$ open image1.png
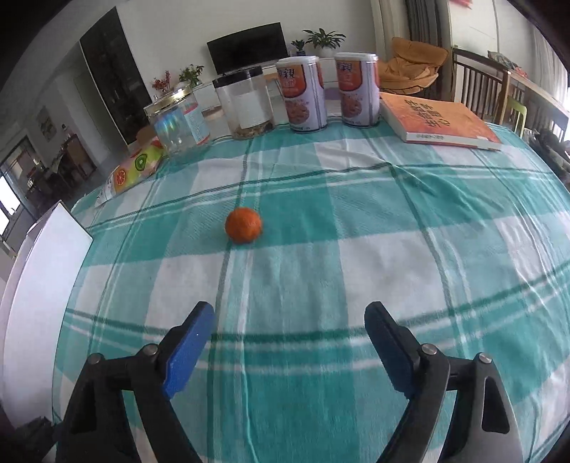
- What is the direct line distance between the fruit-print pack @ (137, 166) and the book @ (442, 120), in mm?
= 533
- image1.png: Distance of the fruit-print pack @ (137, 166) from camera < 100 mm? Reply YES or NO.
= NO
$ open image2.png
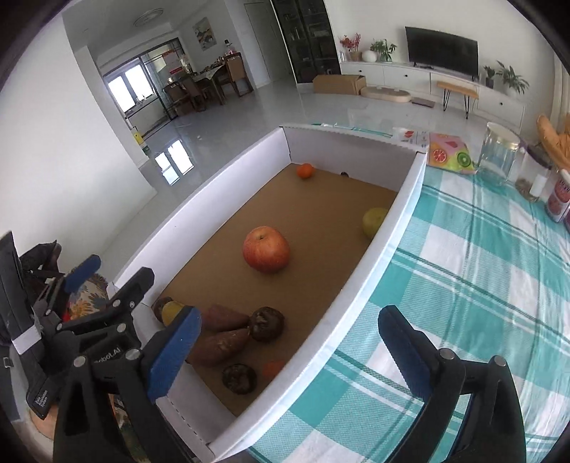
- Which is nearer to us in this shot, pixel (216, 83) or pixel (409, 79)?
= pixel (409, 79)
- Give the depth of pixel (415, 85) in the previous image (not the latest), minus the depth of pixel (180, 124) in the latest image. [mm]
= -2304
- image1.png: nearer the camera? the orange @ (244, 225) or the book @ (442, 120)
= orange
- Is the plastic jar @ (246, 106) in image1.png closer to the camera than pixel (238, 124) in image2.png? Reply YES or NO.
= YES
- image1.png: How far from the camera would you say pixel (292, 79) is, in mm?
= 241
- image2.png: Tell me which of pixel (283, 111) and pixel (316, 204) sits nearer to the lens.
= pixel (316, 204)
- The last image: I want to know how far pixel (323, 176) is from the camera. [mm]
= 437
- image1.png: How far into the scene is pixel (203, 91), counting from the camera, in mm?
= 1983
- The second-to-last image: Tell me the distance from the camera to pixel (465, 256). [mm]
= 141
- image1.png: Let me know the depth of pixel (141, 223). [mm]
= 259
